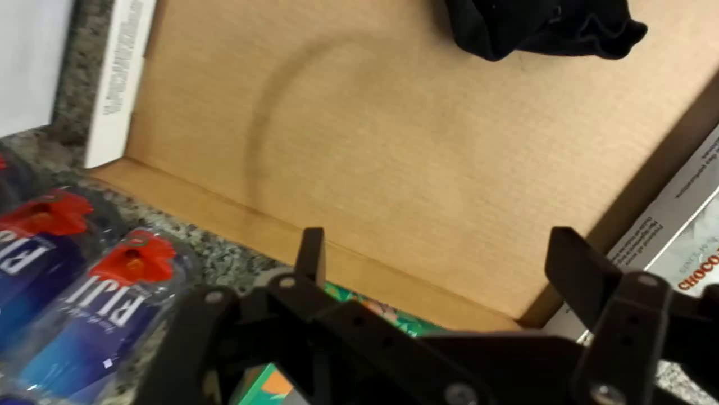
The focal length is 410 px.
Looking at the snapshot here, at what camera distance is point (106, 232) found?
0.32m

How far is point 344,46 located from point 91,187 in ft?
0.77

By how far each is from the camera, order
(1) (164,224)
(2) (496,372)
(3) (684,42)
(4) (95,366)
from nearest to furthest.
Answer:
1. (2) (496,372)
2. (4) (95,366)
3. (3) (684,42)
4. (1) (164,224)

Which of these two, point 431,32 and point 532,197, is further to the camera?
point 532,197

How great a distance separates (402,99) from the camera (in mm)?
296

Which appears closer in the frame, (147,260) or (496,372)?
(496,372)

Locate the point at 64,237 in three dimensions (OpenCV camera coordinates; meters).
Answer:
(-0.206, 0.024, 0.286)

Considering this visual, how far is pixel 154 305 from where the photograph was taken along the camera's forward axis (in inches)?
11.56

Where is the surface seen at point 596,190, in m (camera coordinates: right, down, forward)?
(0.179, -0.010, 0.315)

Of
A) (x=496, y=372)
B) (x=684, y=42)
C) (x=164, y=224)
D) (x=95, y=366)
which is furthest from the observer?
(x=164, y=224)

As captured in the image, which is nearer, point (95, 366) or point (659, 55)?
point (95, 366)

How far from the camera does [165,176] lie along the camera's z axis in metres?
0.32

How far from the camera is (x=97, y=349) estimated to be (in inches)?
9.76

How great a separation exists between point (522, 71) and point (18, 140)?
38.2 centimetres

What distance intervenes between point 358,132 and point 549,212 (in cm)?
16.3

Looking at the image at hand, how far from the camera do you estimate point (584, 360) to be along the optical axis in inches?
3.01

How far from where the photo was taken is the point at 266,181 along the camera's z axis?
325mm

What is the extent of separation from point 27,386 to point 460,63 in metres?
0.32

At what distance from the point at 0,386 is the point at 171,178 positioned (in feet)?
0.53

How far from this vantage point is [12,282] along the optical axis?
0.25 m

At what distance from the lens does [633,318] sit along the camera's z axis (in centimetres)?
9.2

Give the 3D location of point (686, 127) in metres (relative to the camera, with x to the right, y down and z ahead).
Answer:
(0.231, -0.053, 0.294)
